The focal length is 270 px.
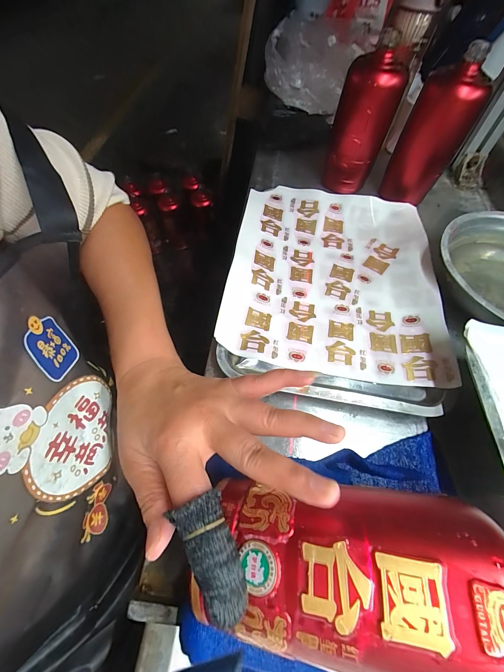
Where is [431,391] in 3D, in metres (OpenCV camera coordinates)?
(0.194, 0.060, 0.293)

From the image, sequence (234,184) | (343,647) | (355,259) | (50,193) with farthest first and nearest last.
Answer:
(234,184)
(355,259)
(50,193)
(343,647)

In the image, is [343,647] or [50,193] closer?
[343,647]

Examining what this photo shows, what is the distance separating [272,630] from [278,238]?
40.2 centimetres

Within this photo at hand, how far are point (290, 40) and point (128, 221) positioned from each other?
558mm

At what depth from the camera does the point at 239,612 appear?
0.126m

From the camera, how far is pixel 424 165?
0.421 m

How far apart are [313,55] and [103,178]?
573 millimetres

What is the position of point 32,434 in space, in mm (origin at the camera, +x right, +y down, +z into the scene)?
(-137, 61, 169)

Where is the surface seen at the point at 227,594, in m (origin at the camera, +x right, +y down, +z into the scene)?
(-0.012, 0.121, 0.128)

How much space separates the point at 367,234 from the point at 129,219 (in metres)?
0.337

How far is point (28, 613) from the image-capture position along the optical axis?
0.161 meters

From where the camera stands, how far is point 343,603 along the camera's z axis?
0.403 feet

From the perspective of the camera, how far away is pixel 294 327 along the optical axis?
0.334 meters

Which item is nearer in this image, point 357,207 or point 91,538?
point 91,538

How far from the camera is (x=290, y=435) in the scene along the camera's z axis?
0.175m

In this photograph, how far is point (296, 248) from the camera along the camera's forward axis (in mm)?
404

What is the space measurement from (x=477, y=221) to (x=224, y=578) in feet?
1.638

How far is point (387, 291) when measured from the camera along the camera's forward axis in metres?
0.366

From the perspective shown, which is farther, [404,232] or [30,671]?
[404,232]

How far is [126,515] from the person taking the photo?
9.74 inches

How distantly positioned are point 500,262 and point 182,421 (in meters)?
0.483

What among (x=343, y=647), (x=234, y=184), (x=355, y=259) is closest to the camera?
(x=343, y=647)
